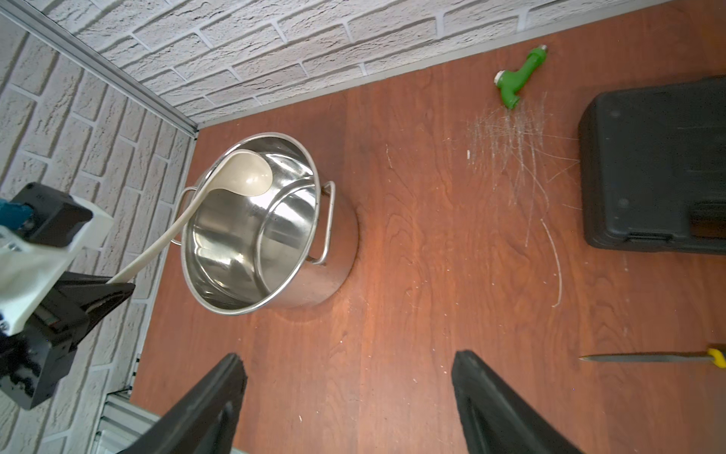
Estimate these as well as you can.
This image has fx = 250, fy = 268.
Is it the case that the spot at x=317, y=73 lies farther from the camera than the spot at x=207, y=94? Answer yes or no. No
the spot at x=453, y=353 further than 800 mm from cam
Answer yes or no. No
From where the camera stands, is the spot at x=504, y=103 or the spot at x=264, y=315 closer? spot at x=504, y=103
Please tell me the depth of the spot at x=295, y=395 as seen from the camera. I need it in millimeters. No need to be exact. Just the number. 445
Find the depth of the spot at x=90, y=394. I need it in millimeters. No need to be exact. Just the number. 625
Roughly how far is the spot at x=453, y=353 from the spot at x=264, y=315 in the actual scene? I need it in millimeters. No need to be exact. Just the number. 355
